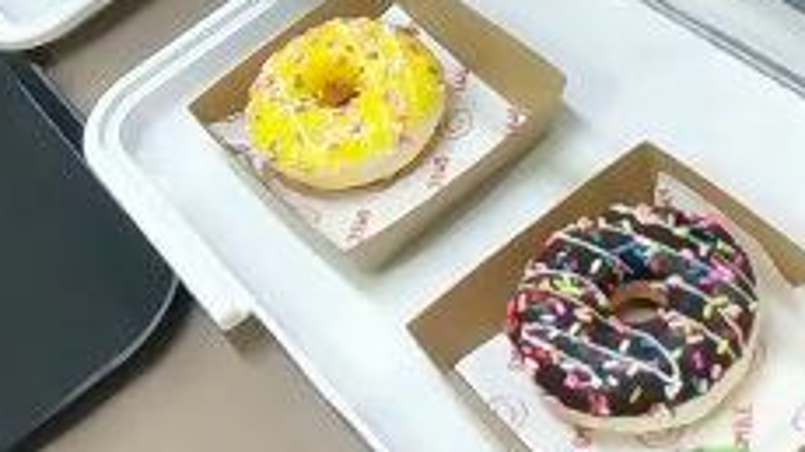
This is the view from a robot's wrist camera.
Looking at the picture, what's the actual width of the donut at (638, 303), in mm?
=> Close to 92 millimeters.
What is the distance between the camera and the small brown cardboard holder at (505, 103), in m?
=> Maybe 0.573 meters.
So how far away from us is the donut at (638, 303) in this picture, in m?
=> Estimated at 0.442 meters.
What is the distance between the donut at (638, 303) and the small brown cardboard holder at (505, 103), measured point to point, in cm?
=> Estimated: 15.2 centimeters.
